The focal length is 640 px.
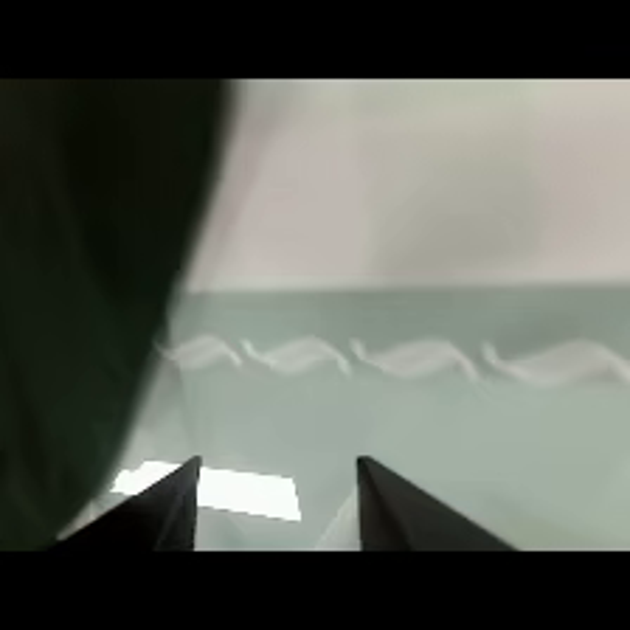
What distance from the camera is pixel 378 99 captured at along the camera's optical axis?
0.162 metres

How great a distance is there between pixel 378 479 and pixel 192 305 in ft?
0.281

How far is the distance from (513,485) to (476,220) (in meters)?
0.078

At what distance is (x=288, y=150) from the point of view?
0.178 metres

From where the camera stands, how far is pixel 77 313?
243 mm

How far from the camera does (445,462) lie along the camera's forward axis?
0.194 m

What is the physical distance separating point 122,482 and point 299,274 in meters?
0.133

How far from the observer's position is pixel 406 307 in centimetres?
18.1

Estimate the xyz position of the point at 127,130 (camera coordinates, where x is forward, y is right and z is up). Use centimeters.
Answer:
(20.0, -4.5, 6.8)

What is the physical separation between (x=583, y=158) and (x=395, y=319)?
0.062 meters

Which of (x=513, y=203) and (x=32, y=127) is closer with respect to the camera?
(x=513, y=203)

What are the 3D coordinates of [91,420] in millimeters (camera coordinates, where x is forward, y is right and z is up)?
(265, -75, -29)

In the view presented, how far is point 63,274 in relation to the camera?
0.238 m

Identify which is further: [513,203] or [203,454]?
[203,454]

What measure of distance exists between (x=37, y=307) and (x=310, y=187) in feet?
0.422

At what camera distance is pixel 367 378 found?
196 mm

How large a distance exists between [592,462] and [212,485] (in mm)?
133

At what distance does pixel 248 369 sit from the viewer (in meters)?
0.216

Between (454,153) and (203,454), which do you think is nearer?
(454,153)

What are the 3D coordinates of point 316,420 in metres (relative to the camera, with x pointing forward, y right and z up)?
(0.212, 0.014, -0.023)

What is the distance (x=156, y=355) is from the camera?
23.3 centimetres
